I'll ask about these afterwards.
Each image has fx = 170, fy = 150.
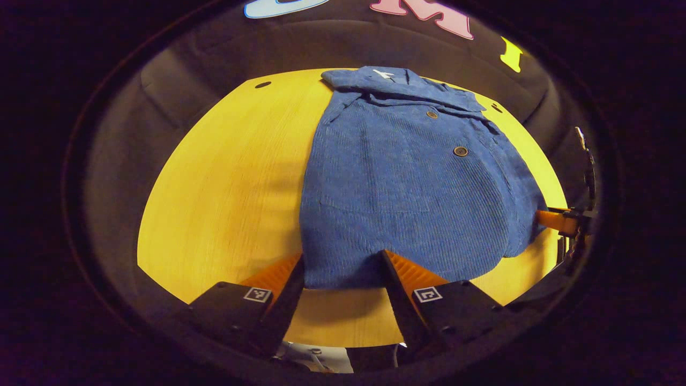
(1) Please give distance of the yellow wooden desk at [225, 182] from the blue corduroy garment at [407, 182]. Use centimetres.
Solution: 22.2
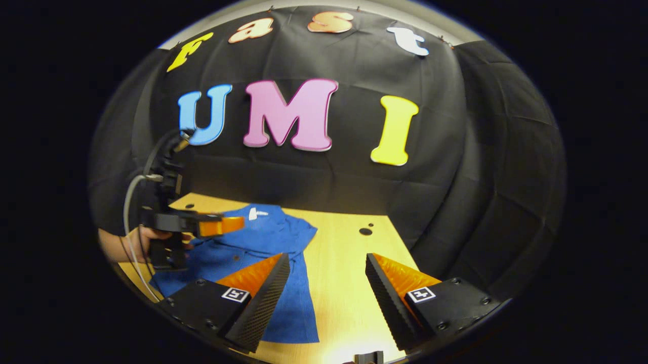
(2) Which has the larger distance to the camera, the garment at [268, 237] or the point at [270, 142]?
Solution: point at [270, 142]
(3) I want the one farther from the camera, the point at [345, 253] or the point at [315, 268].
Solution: point at [345, 253]
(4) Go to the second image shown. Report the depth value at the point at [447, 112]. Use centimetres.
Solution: 49.8
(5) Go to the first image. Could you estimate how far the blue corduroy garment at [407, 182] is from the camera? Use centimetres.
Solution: 17.3
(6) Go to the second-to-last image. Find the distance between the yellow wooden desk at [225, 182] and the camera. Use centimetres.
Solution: 18.4
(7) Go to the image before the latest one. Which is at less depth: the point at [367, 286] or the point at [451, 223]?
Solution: point at [367, 286]
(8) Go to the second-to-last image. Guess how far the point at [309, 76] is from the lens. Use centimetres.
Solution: 34.4
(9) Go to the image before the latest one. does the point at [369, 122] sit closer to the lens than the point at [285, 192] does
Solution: Nope.
